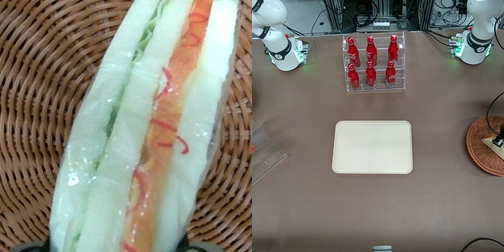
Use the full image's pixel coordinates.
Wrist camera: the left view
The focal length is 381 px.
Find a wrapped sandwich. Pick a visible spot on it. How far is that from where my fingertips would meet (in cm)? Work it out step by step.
Where the fingertips would meet: at (124, 223), depth ~ 16.3 cm
Wrapped sandwich: at (150, 146), depth ~ 12.7 cm
Forward = object depth - fingertip depth = 12.7 - 16.3 = -3.6 cm
Right of the fingertips ~ 1.1 cm
Down from the fingertips ~ -3.8 cm
Total distance = sqrt(forward**2 + right**2 + down**2) = sqrt((-3.6)**2 + 1.1**2 + (-3.8)**2) = 5.3 cm
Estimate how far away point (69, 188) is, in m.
0.125
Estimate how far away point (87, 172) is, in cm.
12.5
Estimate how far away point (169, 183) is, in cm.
12.5
